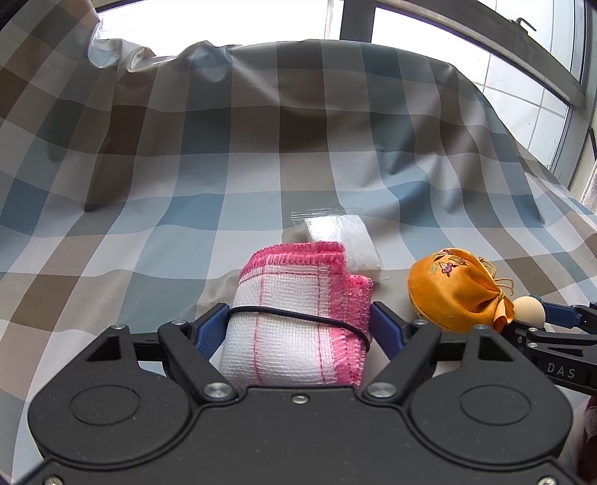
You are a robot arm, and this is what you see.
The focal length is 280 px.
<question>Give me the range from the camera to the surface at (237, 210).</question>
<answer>27.8 centimetres or so.</answer>
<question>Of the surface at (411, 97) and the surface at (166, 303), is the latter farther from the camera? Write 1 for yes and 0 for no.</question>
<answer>0</answer>
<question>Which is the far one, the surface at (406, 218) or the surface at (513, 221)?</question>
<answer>The surface at (513, 221) is deeper.</answer>
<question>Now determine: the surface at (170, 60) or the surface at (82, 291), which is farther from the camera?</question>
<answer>I think the surface at (170, 60).</answer>
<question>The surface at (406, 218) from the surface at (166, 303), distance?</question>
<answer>My estimate is 24.4 centimetres.</answer>
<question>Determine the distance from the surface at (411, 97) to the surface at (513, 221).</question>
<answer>My estimate is 24.2 centimetres.</answer>
